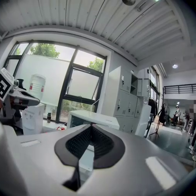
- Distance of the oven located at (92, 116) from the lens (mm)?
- ~459 mm
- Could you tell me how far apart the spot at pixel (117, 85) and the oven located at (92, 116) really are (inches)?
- ~28 in
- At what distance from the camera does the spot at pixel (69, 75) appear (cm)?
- ~121 cm
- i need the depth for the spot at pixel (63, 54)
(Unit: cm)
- ~116 cm
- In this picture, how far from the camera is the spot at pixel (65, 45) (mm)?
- ~1110 mm
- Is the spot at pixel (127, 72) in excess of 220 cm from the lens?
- no
